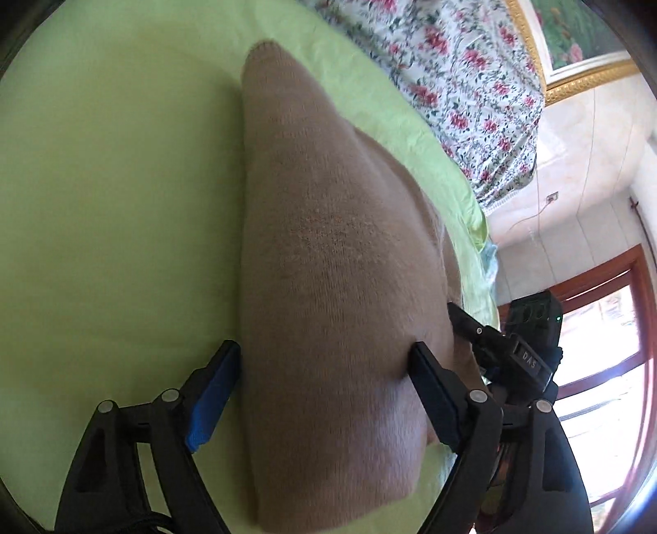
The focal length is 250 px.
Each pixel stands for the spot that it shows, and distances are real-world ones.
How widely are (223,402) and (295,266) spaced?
60mm

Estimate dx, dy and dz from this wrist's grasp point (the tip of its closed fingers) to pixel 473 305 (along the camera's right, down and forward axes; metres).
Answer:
(0.287, 0.024, 0.291)

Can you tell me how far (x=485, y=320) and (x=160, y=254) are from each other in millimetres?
582

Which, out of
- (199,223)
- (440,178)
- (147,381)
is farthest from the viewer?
(440,178)

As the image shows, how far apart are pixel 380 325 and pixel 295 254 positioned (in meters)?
0.043

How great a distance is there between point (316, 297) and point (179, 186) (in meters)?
0.086

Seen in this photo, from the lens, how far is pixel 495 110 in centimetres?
33.3

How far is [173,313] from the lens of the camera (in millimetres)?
93

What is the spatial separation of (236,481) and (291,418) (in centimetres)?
5.2

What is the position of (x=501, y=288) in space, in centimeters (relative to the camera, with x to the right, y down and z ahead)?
(127.8, 9.4, 149.3)

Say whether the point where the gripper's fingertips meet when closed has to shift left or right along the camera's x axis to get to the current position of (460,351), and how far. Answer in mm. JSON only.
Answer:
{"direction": "right", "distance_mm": 115}

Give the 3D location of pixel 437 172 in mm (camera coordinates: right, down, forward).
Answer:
(222, -199, 430)

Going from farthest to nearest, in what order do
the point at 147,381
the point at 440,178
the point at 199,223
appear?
the point at 440,178
the point at 199,223
the point at 147,381

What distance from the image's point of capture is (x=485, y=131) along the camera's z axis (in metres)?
0.378

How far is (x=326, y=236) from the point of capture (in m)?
0.102

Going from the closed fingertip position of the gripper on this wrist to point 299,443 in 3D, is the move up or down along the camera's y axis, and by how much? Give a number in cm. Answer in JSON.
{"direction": "down", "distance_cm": 2.6}

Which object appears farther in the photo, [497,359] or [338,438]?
[497,359]

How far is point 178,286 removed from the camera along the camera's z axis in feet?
0.320

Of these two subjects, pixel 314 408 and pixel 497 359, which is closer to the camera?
pixel 314 408

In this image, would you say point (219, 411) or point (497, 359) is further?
point (497, 359)

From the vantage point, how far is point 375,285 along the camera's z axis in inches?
3.97

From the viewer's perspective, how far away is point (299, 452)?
0.076 metres

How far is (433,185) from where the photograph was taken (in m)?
0.423

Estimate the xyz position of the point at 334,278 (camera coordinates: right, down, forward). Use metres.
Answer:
(0.004, 0.001, 0.097)

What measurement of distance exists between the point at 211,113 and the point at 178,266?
10.2 cm

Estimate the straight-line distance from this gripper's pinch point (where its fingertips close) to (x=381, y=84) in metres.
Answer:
0.321

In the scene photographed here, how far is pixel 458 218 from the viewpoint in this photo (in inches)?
20.92
